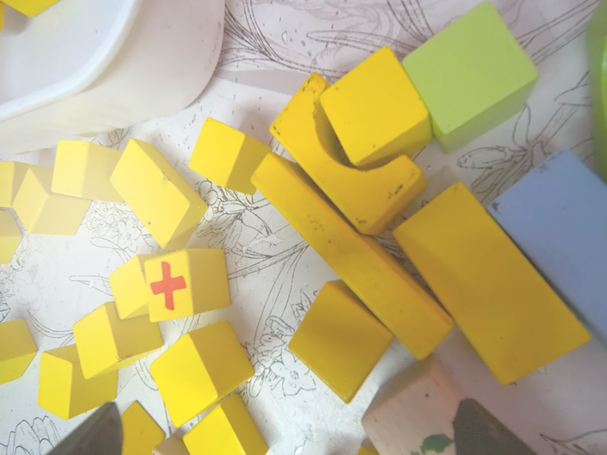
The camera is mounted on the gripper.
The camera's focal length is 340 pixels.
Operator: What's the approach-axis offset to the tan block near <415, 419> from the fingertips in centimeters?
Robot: 1.2
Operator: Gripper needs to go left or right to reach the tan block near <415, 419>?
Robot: right
